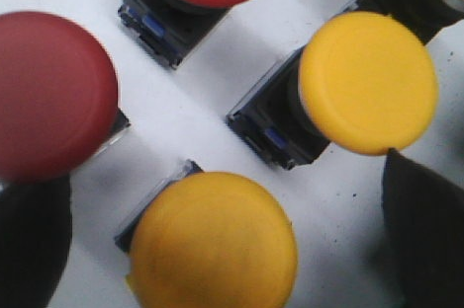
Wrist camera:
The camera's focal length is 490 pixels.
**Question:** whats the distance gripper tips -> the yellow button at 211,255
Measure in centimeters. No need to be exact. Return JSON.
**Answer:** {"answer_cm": 1}

